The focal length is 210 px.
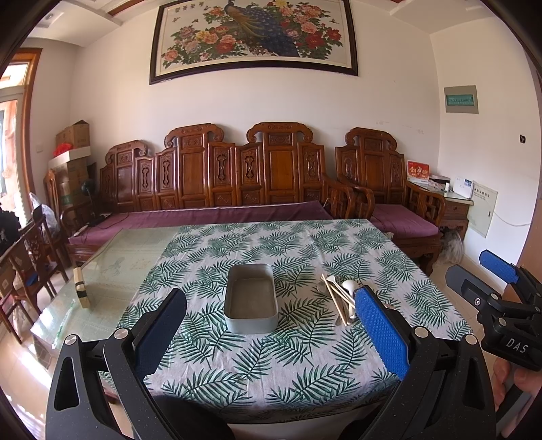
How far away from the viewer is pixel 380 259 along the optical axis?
686 millimetres

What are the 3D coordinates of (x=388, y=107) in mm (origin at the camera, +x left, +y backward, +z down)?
(-1069, -1429, -1116)

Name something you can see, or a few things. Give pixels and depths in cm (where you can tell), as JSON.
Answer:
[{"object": "leaf-patterned tablecloth", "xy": [257, 369], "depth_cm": 34.6}, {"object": "small wooden block", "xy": [81, 288]}, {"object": "bare glass tabletop", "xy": [115, 267]}, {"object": "empty grey metal tray", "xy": [251, 303], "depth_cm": 52.0}]

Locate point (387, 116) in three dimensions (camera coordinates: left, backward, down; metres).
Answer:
(-1.051, -1.461, -1.033)

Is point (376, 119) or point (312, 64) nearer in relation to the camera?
point (312, 64)

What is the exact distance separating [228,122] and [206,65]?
579mm

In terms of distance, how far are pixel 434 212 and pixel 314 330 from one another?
1.444 m

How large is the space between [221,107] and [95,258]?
1.404 metres

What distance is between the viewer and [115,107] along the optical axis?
1308 millimetres

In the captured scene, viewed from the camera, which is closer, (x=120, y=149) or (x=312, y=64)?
(x=312, y=64)

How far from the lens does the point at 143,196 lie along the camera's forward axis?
156.3 cm

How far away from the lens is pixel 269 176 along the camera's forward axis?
1.578 meters

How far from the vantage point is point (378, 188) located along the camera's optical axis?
1605 millimetres

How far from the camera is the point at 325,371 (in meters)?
0.333

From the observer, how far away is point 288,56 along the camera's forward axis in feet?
4.111

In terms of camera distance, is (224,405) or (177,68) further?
(177,68)

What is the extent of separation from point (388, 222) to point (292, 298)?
38.53 inches

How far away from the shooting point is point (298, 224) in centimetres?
97.4
